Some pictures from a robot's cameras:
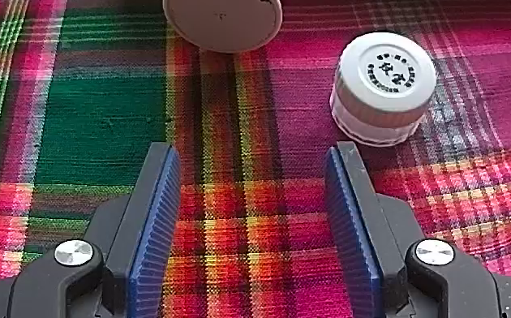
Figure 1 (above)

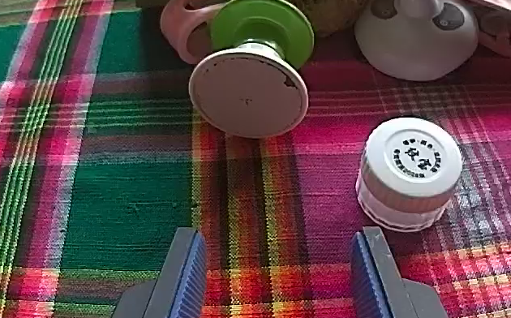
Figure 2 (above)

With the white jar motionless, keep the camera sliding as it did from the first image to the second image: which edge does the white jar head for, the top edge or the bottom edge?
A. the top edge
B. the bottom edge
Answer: B
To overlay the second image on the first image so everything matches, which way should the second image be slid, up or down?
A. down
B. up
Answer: B
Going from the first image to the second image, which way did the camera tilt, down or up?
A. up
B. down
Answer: A
